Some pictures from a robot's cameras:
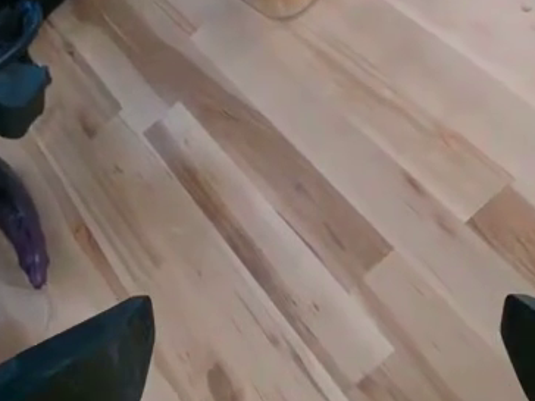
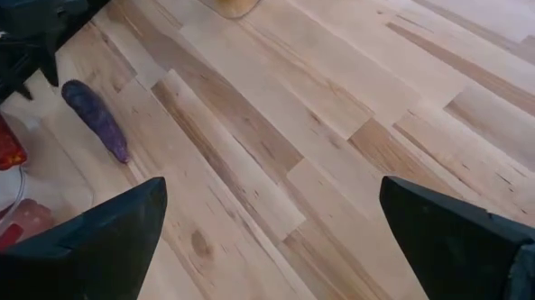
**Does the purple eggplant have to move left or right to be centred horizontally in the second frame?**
Right.

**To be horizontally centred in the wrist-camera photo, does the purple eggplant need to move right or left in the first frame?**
Right.

